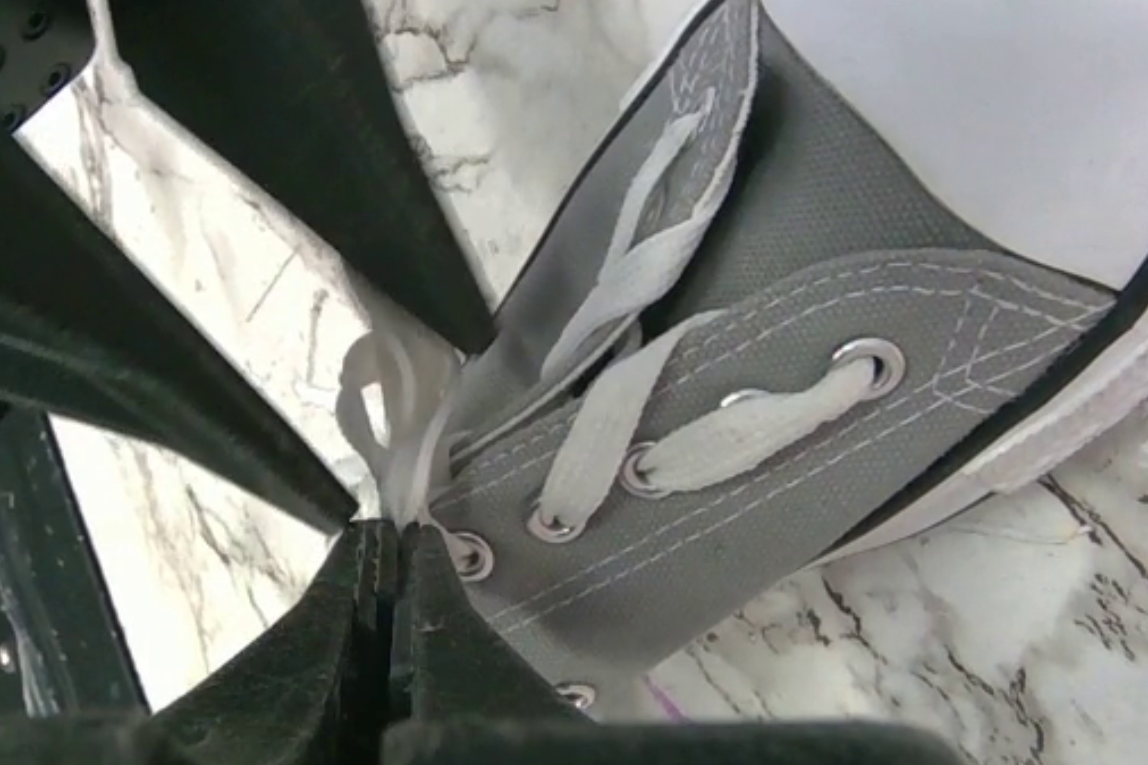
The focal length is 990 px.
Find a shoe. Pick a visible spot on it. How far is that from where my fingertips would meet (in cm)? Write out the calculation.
Where the fingertips would meet: pixel (402, 541), depth: about 14.9 cm
Shoe: pixel (969, 160), depth: about 12.0 cm
Forward = object depth - fingertip depth = 12.0 - 14.9 = -2.9 cm
Right of the fingertips: about 7.0 cm
Down from the fingertips: about -5.0 cm
Total distance = sqrt(forward^2 + right^2 + down^2) = sqrt((-2.9)^2 + 7.0^2 + (-5.0)^2) = 9.1 cm
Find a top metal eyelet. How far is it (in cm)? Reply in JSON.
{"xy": [867, 348], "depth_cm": 12.9}
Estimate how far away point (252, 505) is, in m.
0.293
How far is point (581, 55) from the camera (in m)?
0.209
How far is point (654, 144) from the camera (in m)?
0.157
